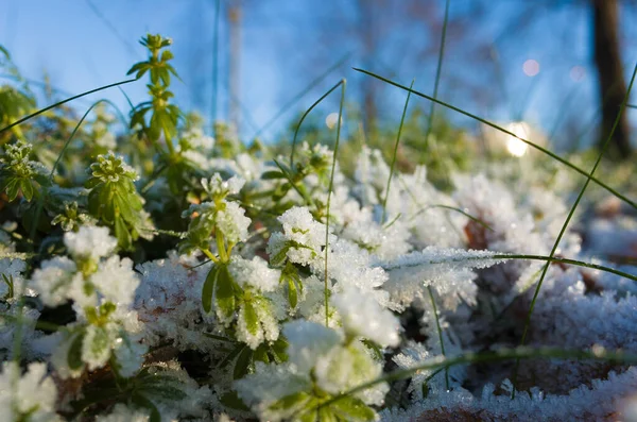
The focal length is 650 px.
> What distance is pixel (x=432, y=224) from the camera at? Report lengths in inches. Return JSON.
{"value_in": 10.4}
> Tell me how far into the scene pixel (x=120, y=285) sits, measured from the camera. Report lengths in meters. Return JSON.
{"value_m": 0.160}
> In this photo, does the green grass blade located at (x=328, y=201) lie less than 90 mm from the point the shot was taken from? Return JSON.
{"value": false}
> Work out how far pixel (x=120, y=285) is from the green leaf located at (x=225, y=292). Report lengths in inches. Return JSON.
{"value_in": 1.1}
